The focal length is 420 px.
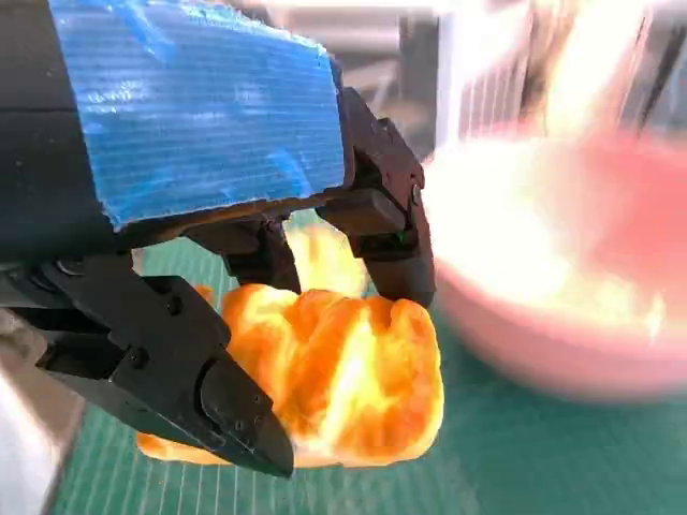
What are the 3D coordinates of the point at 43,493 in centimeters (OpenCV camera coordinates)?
(-16.0, 12.5, 22.3)

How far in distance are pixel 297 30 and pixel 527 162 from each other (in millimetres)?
1053

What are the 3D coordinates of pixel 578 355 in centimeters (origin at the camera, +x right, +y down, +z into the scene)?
(10.4, 4.2, 18.3)

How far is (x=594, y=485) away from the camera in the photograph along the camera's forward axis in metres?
0.203

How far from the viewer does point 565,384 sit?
0.214 m

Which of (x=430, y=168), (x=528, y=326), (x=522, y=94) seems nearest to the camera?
(x=528, y=326)

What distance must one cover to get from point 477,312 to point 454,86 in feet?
4.234

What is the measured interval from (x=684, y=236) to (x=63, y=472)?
0.402 metres

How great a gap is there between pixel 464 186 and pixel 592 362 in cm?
14.7

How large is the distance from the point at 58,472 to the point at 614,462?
0.974 feet

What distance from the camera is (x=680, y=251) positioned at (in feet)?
0.891

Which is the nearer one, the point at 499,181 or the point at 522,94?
the point at 499,181

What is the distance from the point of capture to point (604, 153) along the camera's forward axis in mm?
296

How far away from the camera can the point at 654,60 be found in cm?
90.4

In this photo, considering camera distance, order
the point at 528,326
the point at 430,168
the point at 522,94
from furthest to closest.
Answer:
the point at 522,94 > the point at 430,168 > the point at 528,326

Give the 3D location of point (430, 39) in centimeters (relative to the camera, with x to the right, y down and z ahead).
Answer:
(26.0, -64.6, 122.2)

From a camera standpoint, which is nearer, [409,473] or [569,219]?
[409,473]

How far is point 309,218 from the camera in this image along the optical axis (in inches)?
16.26

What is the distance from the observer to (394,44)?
3.944ft

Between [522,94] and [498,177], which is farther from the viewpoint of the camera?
[522,94]

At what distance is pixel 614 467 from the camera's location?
0.209 metres

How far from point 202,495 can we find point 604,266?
0.992 ft

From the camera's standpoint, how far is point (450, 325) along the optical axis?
291 millimetres
